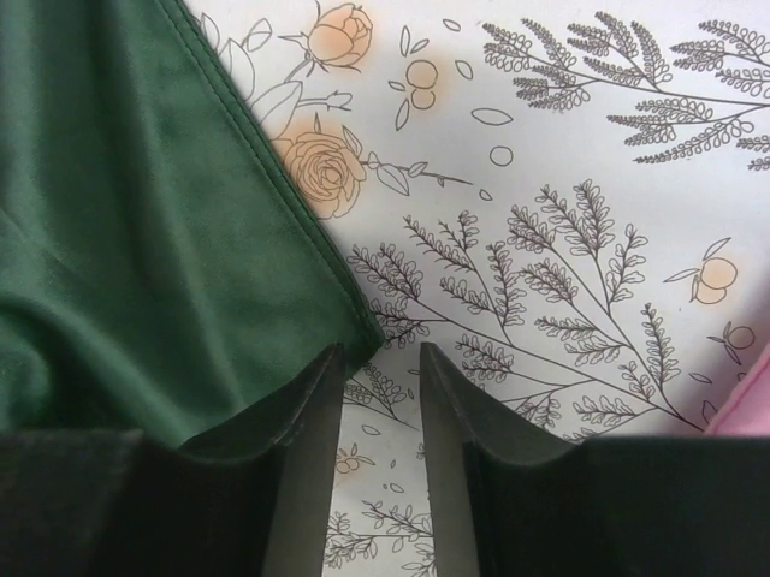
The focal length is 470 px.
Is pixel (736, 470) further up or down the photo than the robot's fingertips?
down
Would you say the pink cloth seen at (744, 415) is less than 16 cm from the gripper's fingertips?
yes
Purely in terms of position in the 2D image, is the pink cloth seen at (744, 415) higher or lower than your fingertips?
lower
